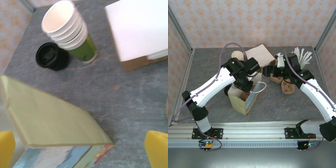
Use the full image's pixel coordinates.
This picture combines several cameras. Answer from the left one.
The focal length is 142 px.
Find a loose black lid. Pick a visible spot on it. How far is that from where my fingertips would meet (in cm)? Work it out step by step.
Where the fingertips would meet: pixel (79, 137), depth ~ 9.3 cm
Loose black lid: pixel (52, 56), depth ~ 47.2 cm
Ahead = object depth - fingertip depth = 47.2 - 9.3 = 37.9 cm
Right of the fingertips ~ -8.9 cm
Down from the fingertips ~ -12.7 cm
Total distance = sqrt(ahead**2 + right**2 + down**2) = sqrt(37.9**2 + (-8.9)**2 + (-12.7)**2) = 41.0 cm
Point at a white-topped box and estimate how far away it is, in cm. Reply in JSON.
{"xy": [150, 30], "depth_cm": 33.6}
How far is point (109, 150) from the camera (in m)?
0.33
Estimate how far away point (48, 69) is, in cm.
52.8
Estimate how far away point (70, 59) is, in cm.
49.0
